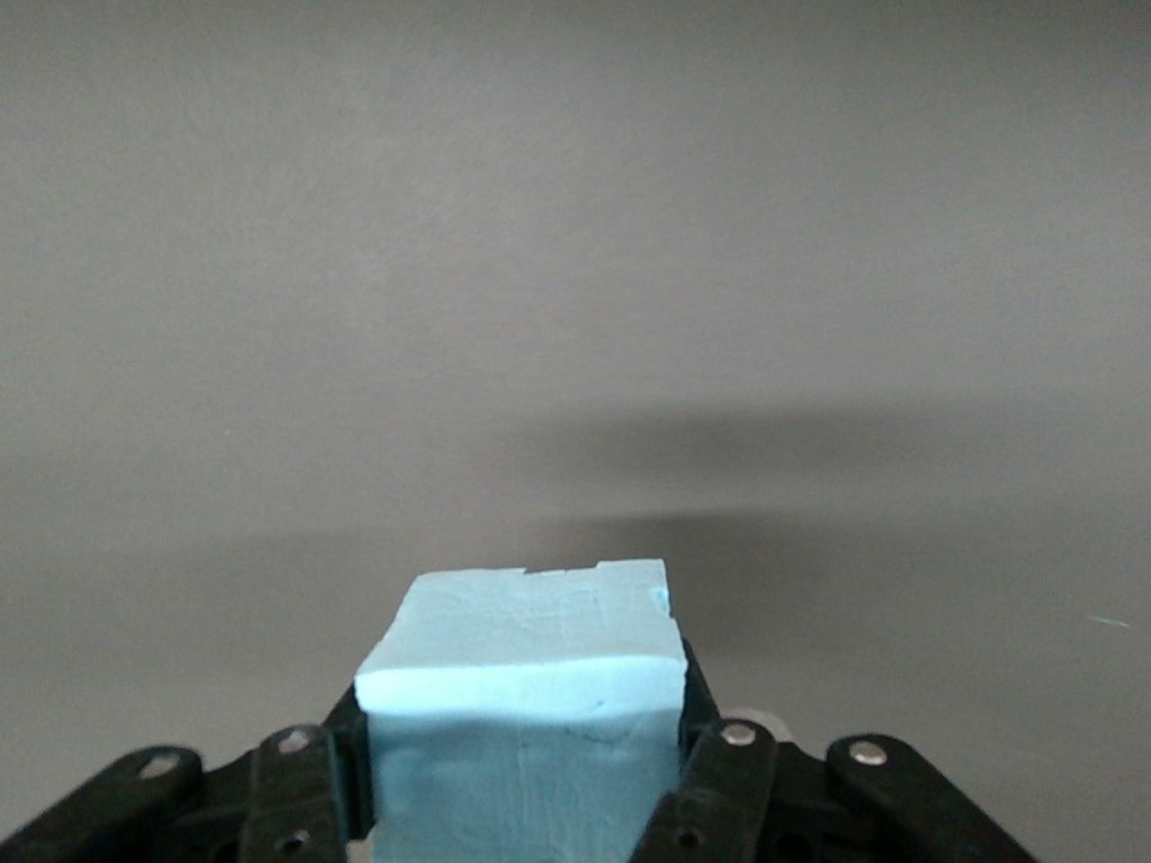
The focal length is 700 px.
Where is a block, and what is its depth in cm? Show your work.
Location: (522, 693)
Edge pixels: (365, 711), (678, 711)
Span in pixels = 678 − 365 = 313 px
True span ≈ 5.7 cm
Distance from the camera = focal length × true span / span in pixels = 700 × 5.7 / 313 = 12.7 cm
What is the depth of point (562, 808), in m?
0.125
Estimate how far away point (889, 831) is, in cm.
9.2
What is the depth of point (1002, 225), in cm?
29.7
